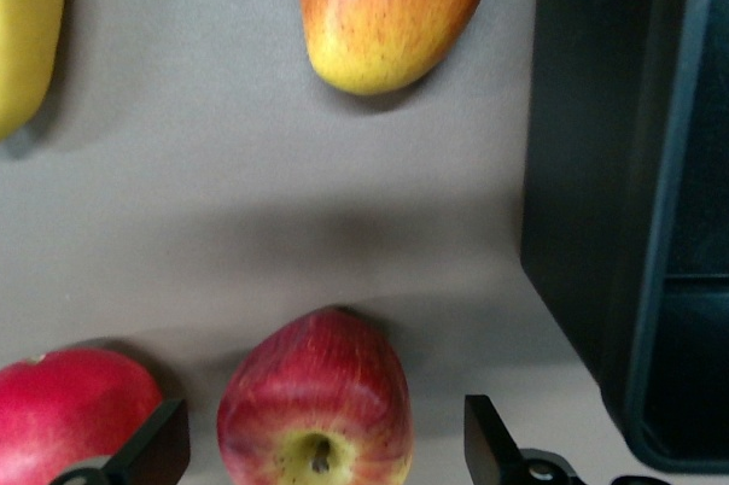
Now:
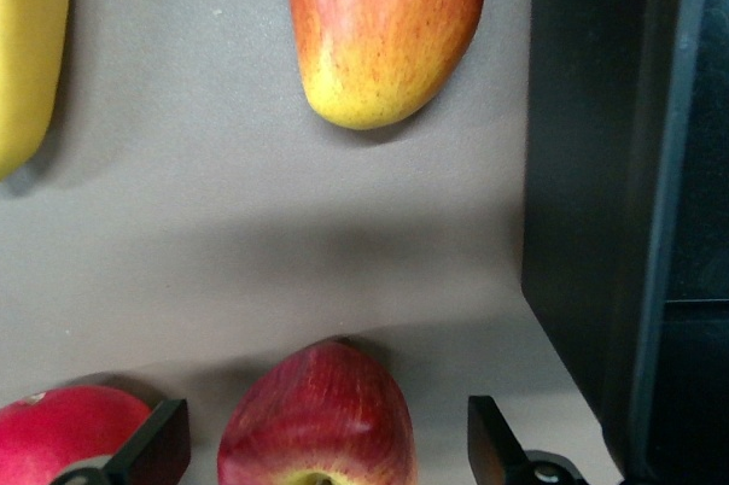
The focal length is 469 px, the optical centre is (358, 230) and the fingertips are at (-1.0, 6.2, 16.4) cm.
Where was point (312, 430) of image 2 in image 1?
[311, 390]
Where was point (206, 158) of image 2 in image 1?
[208, 124]
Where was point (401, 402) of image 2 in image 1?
[398, 369]
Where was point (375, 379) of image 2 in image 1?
[374, 344]
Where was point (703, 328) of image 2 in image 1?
[699, 302]
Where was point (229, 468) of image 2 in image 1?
[229, 427]
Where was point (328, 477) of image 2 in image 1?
[326, 437]
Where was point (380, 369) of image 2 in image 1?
[379, 336]
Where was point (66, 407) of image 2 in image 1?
[68, 369]
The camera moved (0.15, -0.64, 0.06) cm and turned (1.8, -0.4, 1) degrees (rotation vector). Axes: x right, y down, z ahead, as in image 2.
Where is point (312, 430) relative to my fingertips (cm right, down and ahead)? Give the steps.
Same point in image 1: (311, 390)
Lens distortion: small
Without the rotation = (311, 390) rotated by (-1.8, 0.4, -1) degrees = (317, 407)
Parallax in y = 407 - 430 = -23 px
Pixels from centre = 407 - 230 = 177 px
Depth = (focal length * move down - pixels from centre * move ahead) / parallax = (469 * (-0.64) - 177 * 0.06) / (-23) = (-300.16 - 10.62) / (-23) = -310.78 / (-23) = 13.5 cm
Right of the camera = (x - centre x) * depth / focal length = (312 - 358) * 13.5 / 469 = -1.3 cm
Down from the camera = (y - centre y) * depth / focal length = (430 - 230) * 13.5 / 469 = 5.8 cm
Offset = (right, down, depth) - fingertips = (-1.3, 5.8, 13.5) - (-1.0, 6.2, 16.4) = (-0.3, -0.4, -2.9) cm
Is that point where the fingertips would close? maybe
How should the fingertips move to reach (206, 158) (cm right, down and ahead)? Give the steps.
Same point in image 1: (208, 124)
Lens distortion: small
Without the rotation = (208, 124) rotated by (-1.8, 0.4, -1) degrees = (211, 142)
Parallax in y = 142 - 158 = -16 px
Pixels from centre = 142 - 230 = -88 px
Depth = (focal length * move down - pixels from centre * move ahead) / parallax = (469 * (-0.64) - (-88) * 0.06) / (-16) = (-300.16 - (-5.28)) / (-16) = -294.88 / (-16) = 18.4 cm
Right of the camera = (x - centre x) * depth / focal length = (206 - 358) * 18.4 / 469 = -6.0 cm
Down from the camera = (y - centre y) * depth / focal length = (158 - 230) * 18.4 / 469 = -2.8 cm
Offset = (right, down, depth) - fingertips = (-6.0, -2.8, 18.4) - (-1.0, 6.2, 16.4) = (-5.0, -9.0, 2.0) cm
Is that point where the fingertips would close? no
